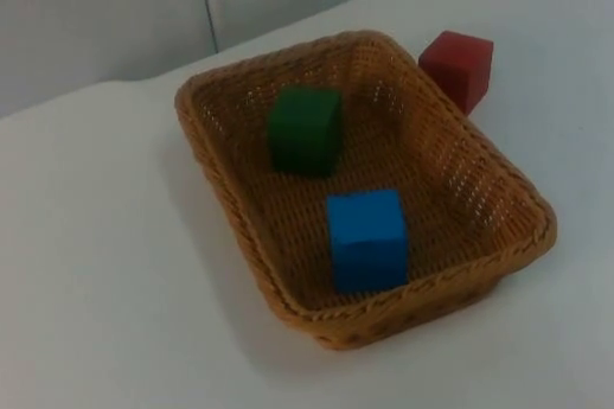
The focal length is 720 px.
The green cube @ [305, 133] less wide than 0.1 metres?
yep

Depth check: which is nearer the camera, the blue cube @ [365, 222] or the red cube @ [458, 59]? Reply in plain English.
The blue cube sits closer.

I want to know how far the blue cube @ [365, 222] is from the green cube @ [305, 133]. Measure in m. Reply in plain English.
Around 0.116 metres.

